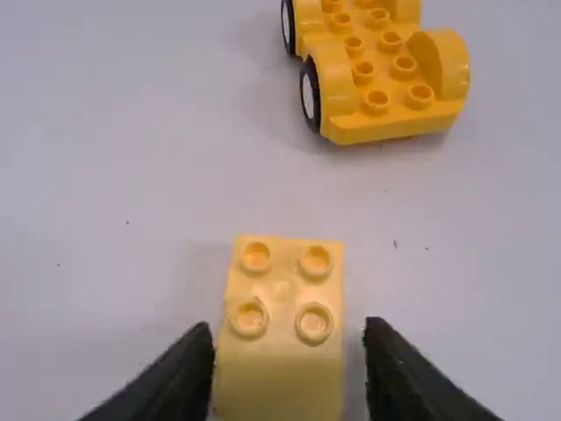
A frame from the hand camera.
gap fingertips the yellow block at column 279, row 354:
0.014 meters.
